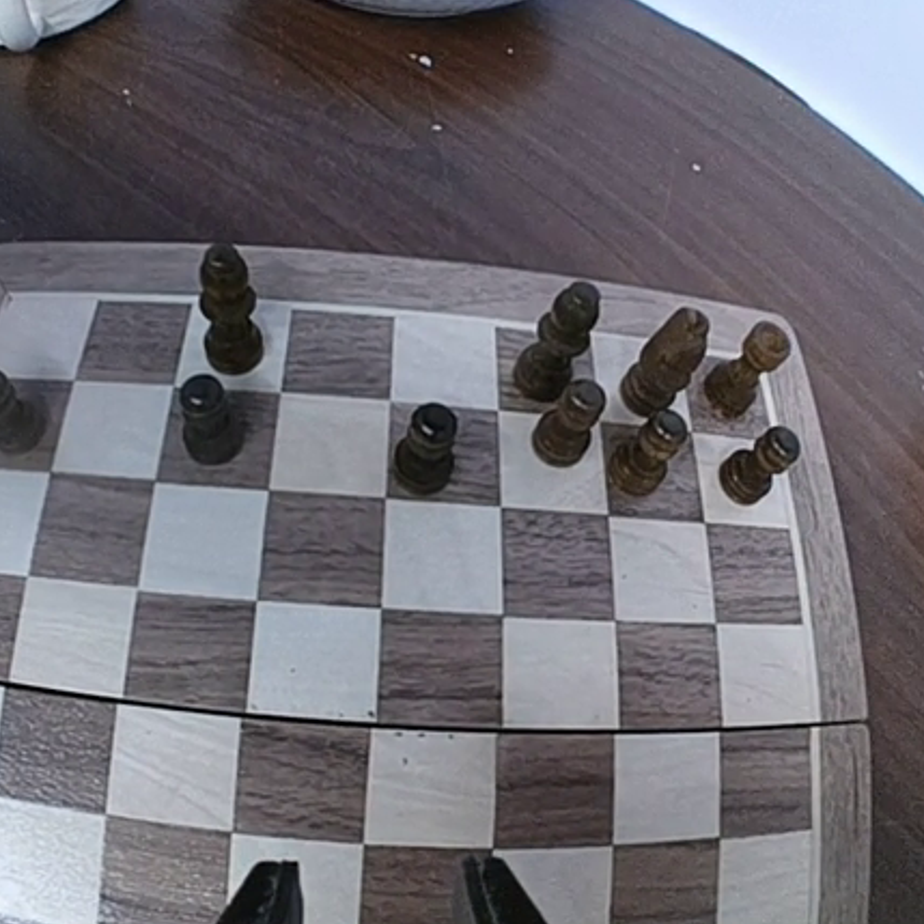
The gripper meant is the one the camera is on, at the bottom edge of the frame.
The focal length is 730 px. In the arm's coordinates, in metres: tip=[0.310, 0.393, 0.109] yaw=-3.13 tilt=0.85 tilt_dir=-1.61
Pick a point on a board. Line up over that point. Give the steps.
Board: pixel (182, 670)
Going straight down, the gripper lands at: (363, 866)
Gap right in the image ≈ -0.042 m
Gap up in the image ≈ 0.046 m
Image right, in the arm's axes = (cos(yaw), sin(yaw)) = (cos(-3.13), sin(-3.13)) = (-1.000, -0.012)
Image up, in the arm's axes = (-sin(yaw), cos(yaw)) = (0.012, -1.000)
Move = gap right * image right + gap up * image up = -0.042 * (-1.000, -0.012) + 0.046 * (0.012, -1.000) = (0.043, -0.045) m
New position = tip + move = (0.310, 0.393) + (0.043, -0.045) = (0.353, 0.348) m
Distance to move = sqrt(0.043^2 + (-0.045)^2) = 0.062 m
Lined up already (within 0.02 m)? 0.062 >= 0.02, so no
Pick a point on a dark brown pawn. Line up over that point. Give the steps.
Dark brown pawn: pixel (561, 442)
Going straight down, the gripper lands at: (363, 866)
Gap right in the image ≈ 0.054 m
Gap up in the image ≈ 0.105 m
Image right, in the arm's axes = (cos(yaw), sin(yaw)) = (cos(-3.13), sin(-3.13)) = (-1.000, -0.012)
Image up, in the arm's axes = (-sin(yaw), cos(yaw)) = (0.012, -1.000)
Move = gap right * image right + gap up * image up = 0.054 * (-1.000, -0.012) + 0.105 * (0.012, -1.000) = (-0.053, -0.106) m
New position = tip + move = (0.310, 0.393) + (-0.053, -0.106) = (0.257, 0.287) m
Distance to move = sqrt((-0.053)^2 + (-0.106)^2) = 0.119 m
Lined up already (within 0.02 m)? 0.119 >= 0.02, so no
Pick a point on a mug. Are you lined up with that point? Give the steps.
Mug: pixel (16, 22)
Going straight down, the gripper lands at: (363, 866)
Gap right in the image ≈ -0.158 m
Gap up in the image ≈ 0.324 m
Image right, in the arm's axes = (cos(yaw), sin(yaw)) = (cos(-3.13), sin(-3.13)) = (-1.000, -0.012)
Image up, in the arm's axes = (-sin(yaw), cos(yaw)) = (0.012, -1.000)
Move = gap right * image right + gap up * image up = -0.158 * (-1.000, -0.012) + 0.324 * (0.012, -1.000) = (0.162, -0.322) m
New position = tip + move = (0.310, 0.393) + (0.162, -0.322) = (0.472, 0.071) m
Distance to move = sqrt(0.162^2 + (-0.322)^2) = 0.360 m
Lined up (within 0.02 m)? 0.360 >= 0.02, so no
